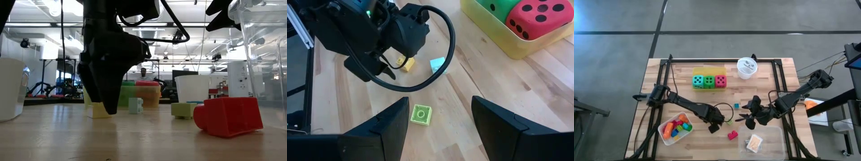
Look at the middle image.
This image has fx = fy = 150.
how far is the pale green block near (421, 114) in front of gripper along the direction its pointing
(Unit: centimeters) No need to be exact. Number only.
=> 14
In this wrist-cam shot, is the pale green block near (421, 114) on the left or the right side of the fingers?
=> left
